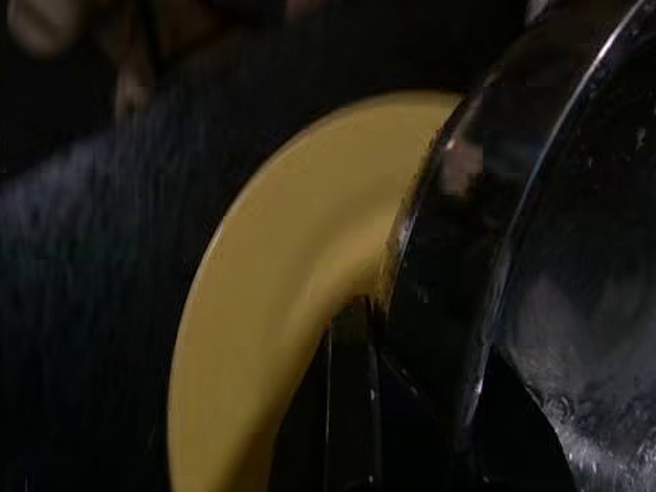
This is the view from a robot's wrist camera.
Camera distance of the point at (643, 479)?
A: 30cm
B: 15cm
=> B
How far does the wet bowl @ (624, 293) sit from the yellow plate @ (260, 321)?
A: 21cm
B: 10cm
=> B
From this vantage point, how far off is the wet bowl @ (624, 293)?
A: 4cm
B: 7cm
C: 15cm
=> C
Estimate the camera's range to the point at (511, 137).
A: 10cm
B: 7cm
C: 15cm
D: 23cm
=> B
